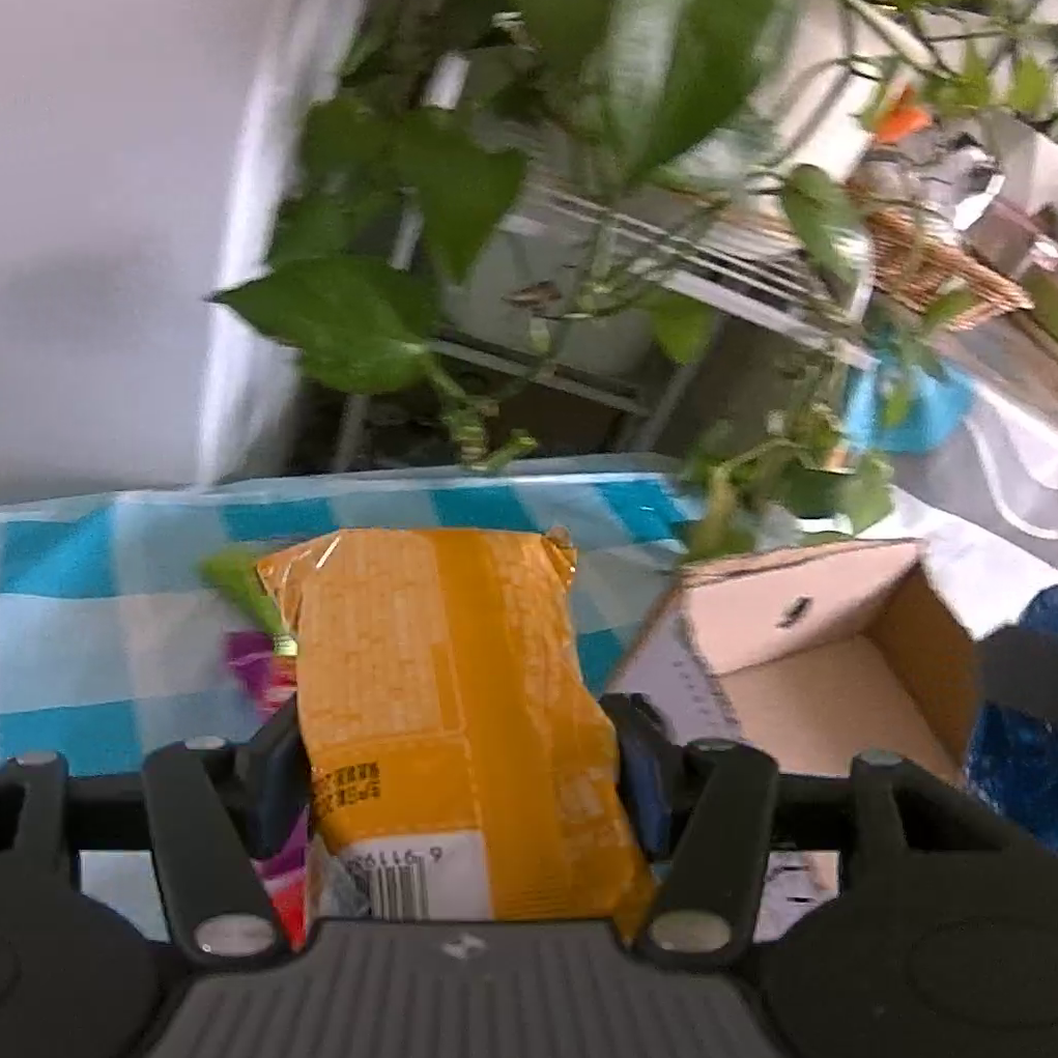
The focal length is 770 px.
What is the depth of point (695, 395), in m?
0.588
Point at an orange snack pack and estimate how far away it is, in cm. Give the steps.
Pixel: (452, 680)
Edge pixels: (309, 757), (602, 712)
Size in pixels = √((602 − 309)² + (757 − 712)²) = 296 px
Actual size ≈ 4.9 cm
Depth = focal length × actual size / size in pixels = 770 × 4.9 / 296 = 12.7 cm
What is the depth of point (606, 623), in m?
0.378
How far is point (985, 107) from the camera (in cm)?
32.7
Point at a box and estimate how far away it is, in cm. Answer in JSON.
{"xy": [815, 649], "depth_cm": 37.7}
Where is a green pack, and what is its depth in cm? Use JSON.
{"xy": [234, 571], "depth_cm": 31.7}
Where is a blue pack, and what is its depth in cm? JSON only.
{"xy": [1051, 779], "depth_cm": 12.7}
